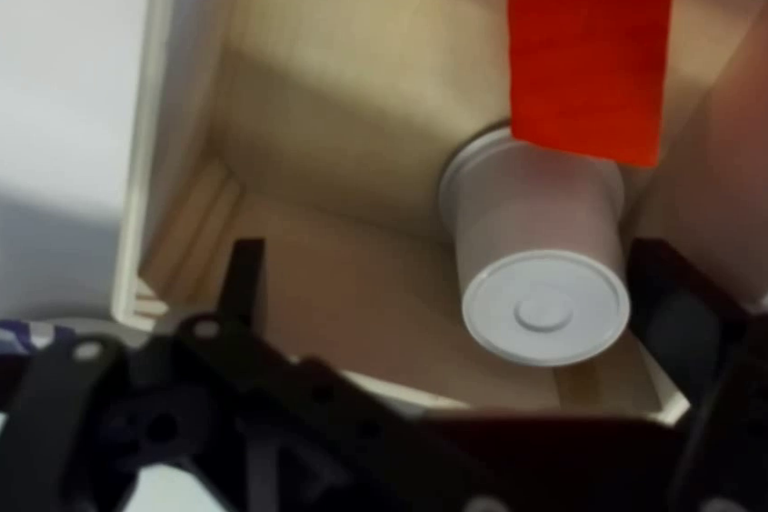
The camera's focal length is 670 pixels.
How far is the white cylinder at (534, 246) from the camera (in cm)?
15.5
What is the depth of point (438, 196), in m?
0.199
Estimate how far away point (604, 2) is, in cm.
14.3
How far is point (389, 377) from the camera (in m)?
0.160
